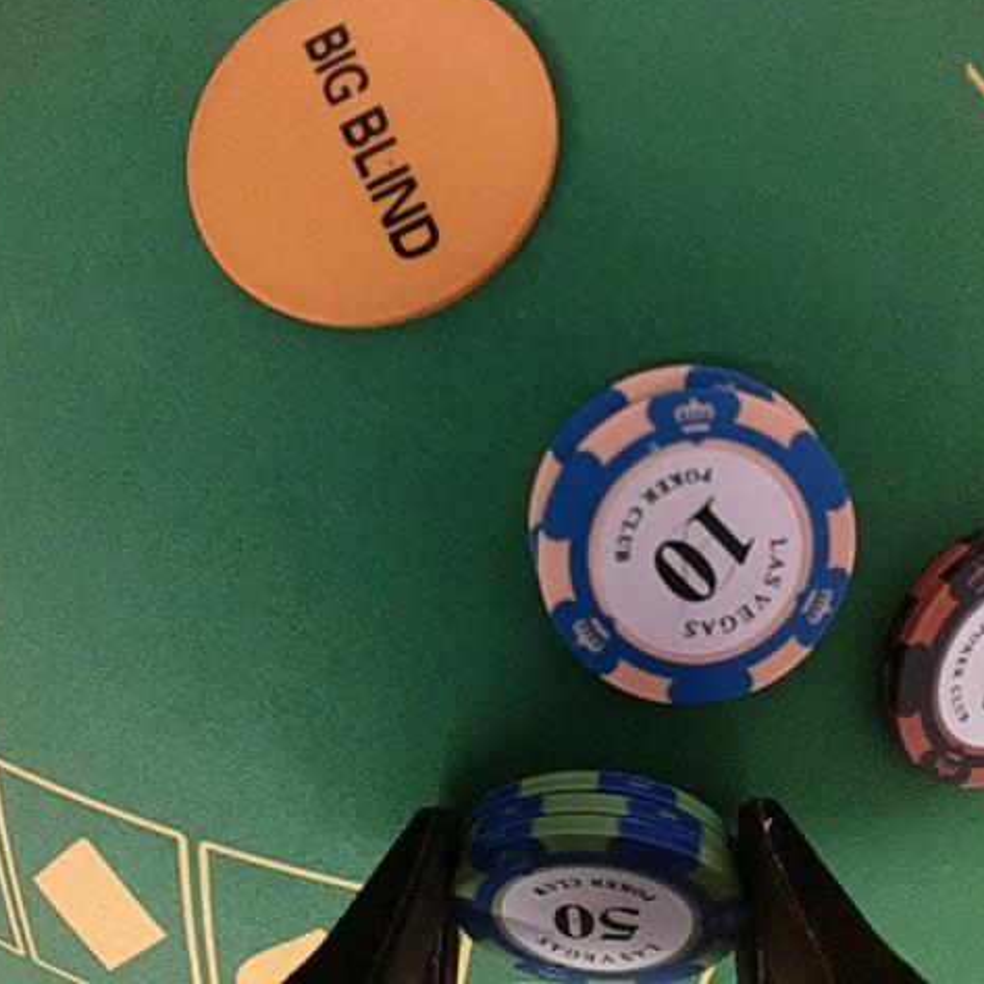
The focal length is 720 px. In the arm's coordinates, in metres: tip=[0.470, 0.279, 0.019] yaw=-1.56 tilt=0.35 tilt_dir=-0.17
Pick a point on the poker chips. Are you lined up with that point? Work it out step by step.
Poker chips: at (691, 535)
Where the gripper would land: (596, 843)
Gap right in the picture ≈ 0.011 m
Gap up in the picture ≈ 0.045 m
Picture right, in the arm's axes = (cos(yaw), sin(yaw)) = (cos(-1.56), sin(-1.56)) = (0.011, -1.000)
Picture up, in the arm's axes = (-sin(yaw), cos(yaw)) = (1.000, 0.011)
Move = gap right × picture right + gap up × picture up = 0.011 × (0.011, -1.000) + 0.045 × (1.000, 0.011) = (0.045, -0.011) m
Goal = tip + move = (0.470, 0.279) + (0.045, -0.011) = (0.515, 0.268) m
Length of the move = √(0.045² + (-0.011)²) = 0.046 m
Lined up (within 0.02 m)? 0.046 ≥ 0.02, so no
